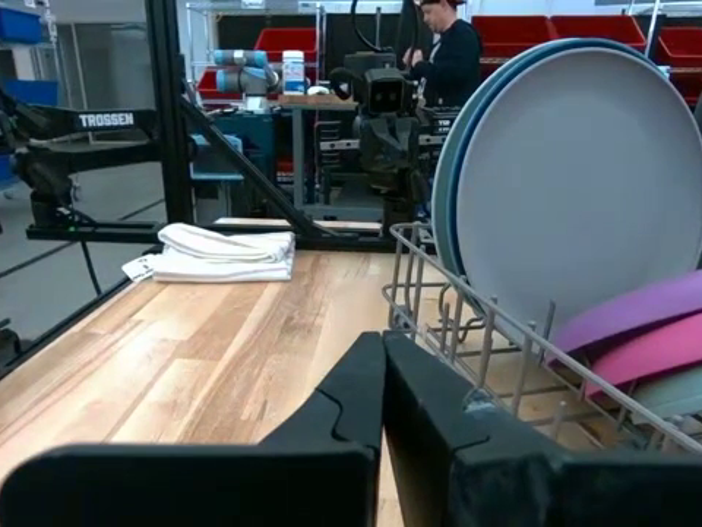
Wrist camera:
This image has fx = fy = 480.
[INFO] deeper of point (467, 185) and point (445, 401): point (467, 185)
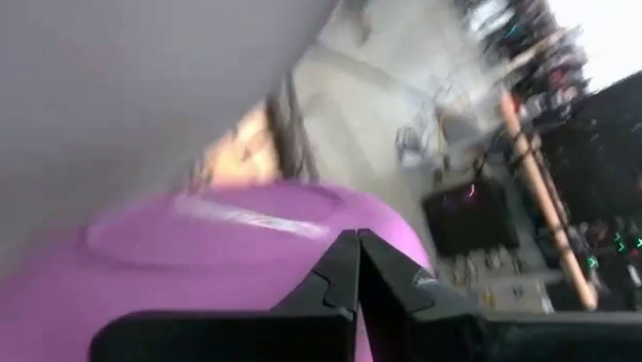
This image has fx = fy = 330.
[INFO] deeper of point (418, 295) and point (502, 197): point (502, 197)
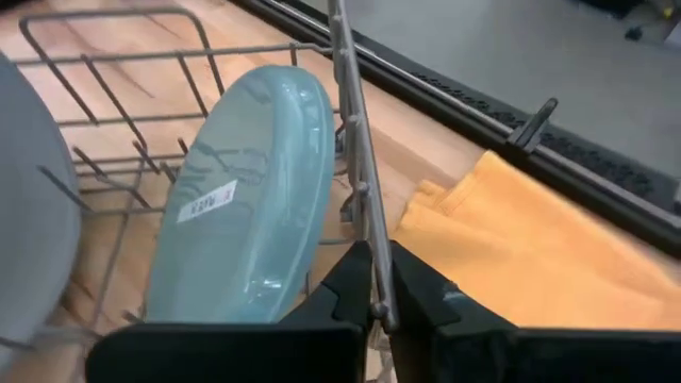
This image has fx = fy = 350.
[INFO] deeper of point (636, 65) and point (594, 310): point (636, 65)
